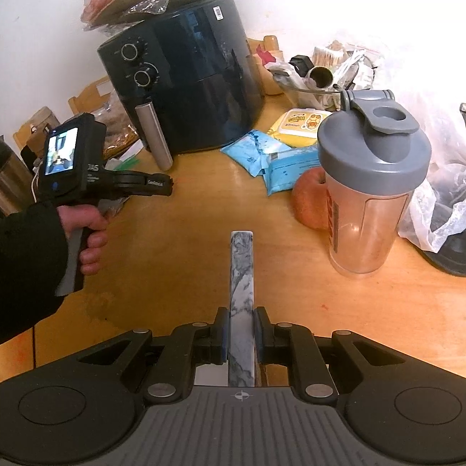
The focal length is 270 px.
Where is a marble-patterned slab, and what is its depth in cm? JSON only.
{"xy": [241, 334], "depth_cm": 12.1}
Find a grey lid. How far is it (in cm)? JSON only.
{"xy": [375, 149], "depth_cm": 14.6}
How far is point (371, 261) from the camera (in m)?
0.253
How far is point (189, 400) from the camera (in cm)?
5.3
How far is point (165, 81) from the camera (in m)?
0.365
